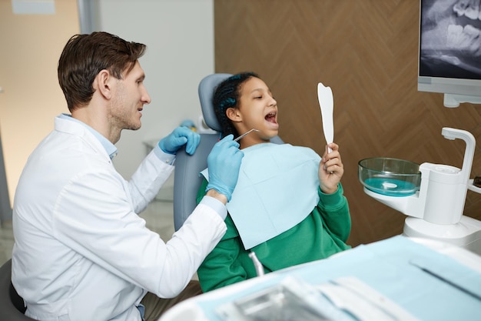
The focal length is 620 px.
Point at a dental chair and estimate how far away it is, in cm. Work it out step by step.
Position in the image: (198, 158)
Endpoints: (175, 229), (221, 73)
Size in pixels = √((221 - 175)² + (229 - 73)²) = 163 px
Actual size ≈ 54.6 cm
Distance = focal length × actual size / size in pixels = 620 × 54.6 / 163 = 207.7 cm
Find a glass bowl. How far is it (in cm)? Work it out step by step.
Position in the image: (389, 175)
Endpoints: (358, 171), (420, 181)
Size in pixels = √((420 - 358)² + (181 - 171)²) = 63 px
Actual size ≈ 21.0 cm
Distance = focal length × actual size / size in pixels = 620 × 21.0 / 63 = 206.7 cm
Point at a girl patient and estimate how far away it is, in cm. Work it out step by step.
Position in the image: (273, 192)
Endpoints: (254, 74), (282, 268)
Size in pixels = √((282 - 254)² + (268 - 74)²) = 196 px
Actual size ≈ 64.6 cm
Distance = focal length × actual size / size in pixels = 620 × 64.6 / 196 = 204.3 cm
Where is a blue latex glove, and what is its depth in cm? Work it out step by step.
Position in the image: (224, 166)
Endpoints: (220, 193), (229, 135)
Size in pixels = √((229 - 220)² + (193 - 135)²) = 59 px
Actual size ≈ 18.0 cm
Distance = focal length × actual size / size in pixels = 620 × 18.0 / 59 = 189.2 cm
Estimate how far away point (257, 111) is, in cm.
217.3
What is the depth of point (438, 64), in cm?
197.6
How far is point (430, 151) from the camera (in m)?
2.591
